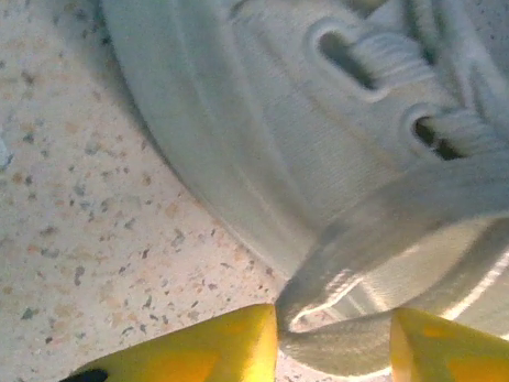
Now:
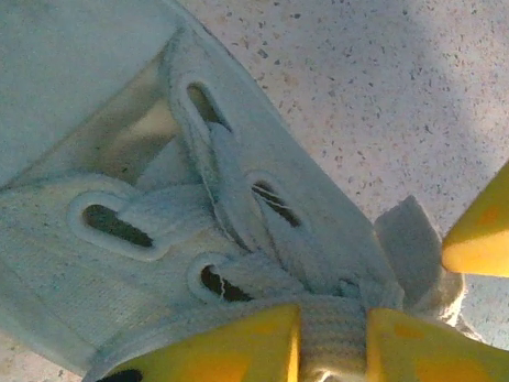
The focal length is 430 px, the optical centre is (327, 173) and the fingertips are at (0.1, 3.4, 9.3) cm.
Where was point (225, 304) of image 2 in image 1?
[433, 157]
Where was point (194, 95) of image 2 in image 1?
out of view
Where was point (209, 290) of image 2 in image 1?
[420, 139]
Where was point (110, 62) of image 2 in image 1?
out of view
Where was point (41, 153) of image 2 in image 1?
out of view
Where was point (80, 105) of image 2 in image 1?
out of view
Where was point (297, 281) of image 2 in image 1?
[506, 146]
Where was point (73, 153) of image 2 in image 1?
out of view
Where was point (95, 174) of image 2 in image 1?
[338, 3]
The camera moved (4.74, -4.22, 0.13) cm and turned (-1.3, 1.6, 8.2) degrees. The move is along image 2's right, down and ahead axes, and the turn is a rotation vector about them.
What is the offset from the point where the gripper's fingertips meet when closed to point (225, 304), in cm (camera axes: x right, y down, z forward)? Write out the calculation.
In image 1: (433, 157)
Lens distortion: small
Corrected for the turn = (433, 157) rotated by (1.3, -1.6, -8.2) degrees = (416, 133)
Parallax in x = 416 - 225 = 191 px
Pixels from centre = 416 - 327 = 89 px
Depth = (focal length × move right - pixels from centre × move ahead) / parallax = (430 × 4.74 - 89 × 0.13) / 191 = (2038.2 - 11.57) / 191 = 2026.63 / 191 = 10.6 cm
Right of the camera = (x - centre x) × depth / focal length = (225 - 327) × 10.6 / 430 = -2.5 cm
Down from the camera = (y - centre y) × depth / focal length = (304 - 173) × 10.6 / 430 = 3.2 cm
Offset = (right, down, depth) - fingertips = (-2.5, 3.2, 10.6) - (0.1, 3.4, 9.3) = (-2.6, -0.2, 1.3) cm
Would closing now pinch that exact spot? maybe
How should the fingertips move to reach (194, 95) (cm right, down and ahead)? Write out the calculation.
In image 1: out of view, so can't triangulate
Depth ≈ 11.3 cm
Right of the camera = (x - centre x) × depth / focal length = (194 - 327) × 11.3 / 430 = -3.5 cm
Down from the camera = (y - centre y) × depth / focal length = (95 - 173) × 11.3 / 430 = -2.0 cm
Offset = (right, down, depth) - fingertips = (-3.5, -2.0, 11.3) - (0.1, 3.4, 9.3) = (-3.6, -5.4, 2.0) cm
Would closing now pinch that exact spot? no
